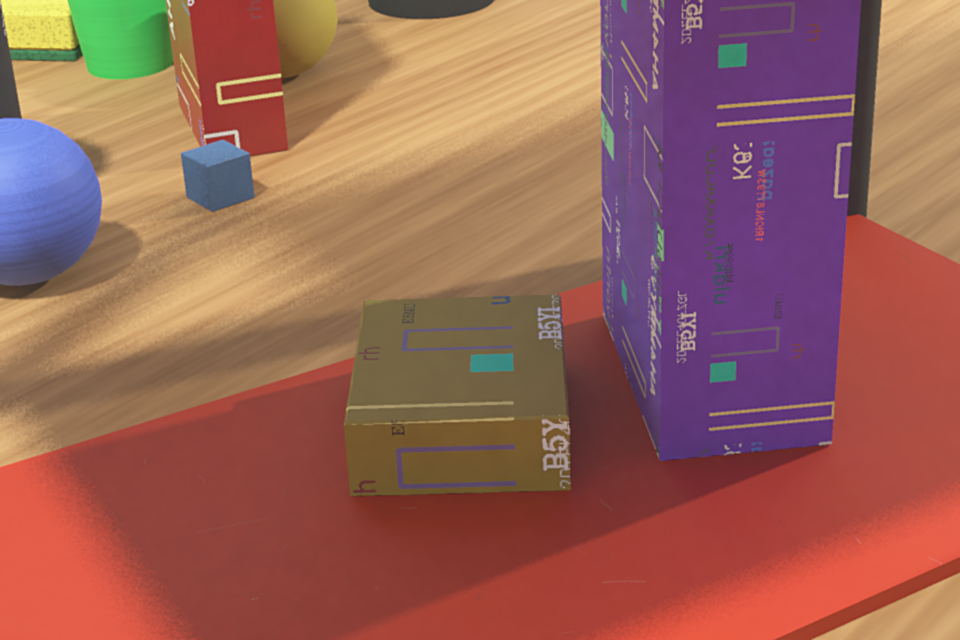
the spot at pixel [570, 466] or the block located at [217, 175] farther away ... block located at [217, 175]
depth of the spot at pixel [949, 359] (cm) ... 59
the box located at [459, 397] camera depth (cm) ... 52
the spot at pixel [92, 498] distance to camera (cm) ... 53
nearest pick (the spot at pixel [314, 218], the spot at pixel [959, 507]) ... spot at pixel [959, 507]
camera-to-spot at pixel [785, 352] distance (cm) ... 52
the block located at [217, 175] → the box located at [459, 397] length (cm) ... 25
depth of the spot at pixel [823, 110] (cm) ... 49
